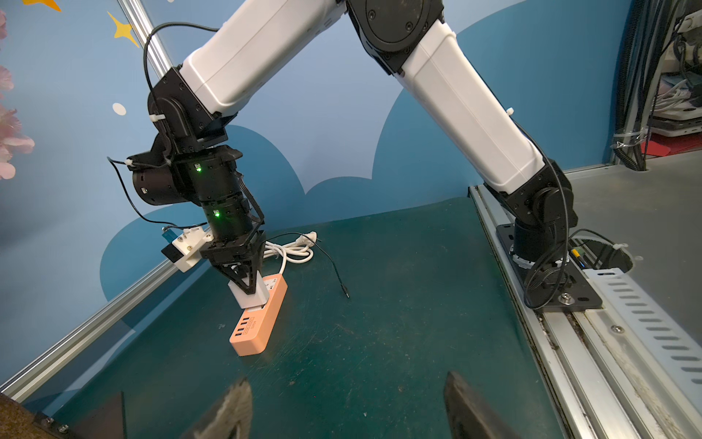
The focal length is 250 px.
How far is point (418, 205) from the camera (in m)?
0.652
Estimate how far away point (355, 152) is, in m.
0.624
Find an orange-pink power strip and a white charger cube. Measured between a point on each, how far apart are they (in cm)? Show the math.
Orange-pink power strip: pixel (258, 326), depth ≈ 37.8 cm
White charger cube: pixel (248, 298), depth ≈ 40.6 cm
Offset across the image ≈ 4.3 cm
Depth offset = 40.6 - 37.8 = 2.8 cm
Straight-line distance = √(offset across the image² + depth offset²) = √(4.3² + 2.8²) = 5.1 cm
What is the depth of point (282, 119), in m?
0.630
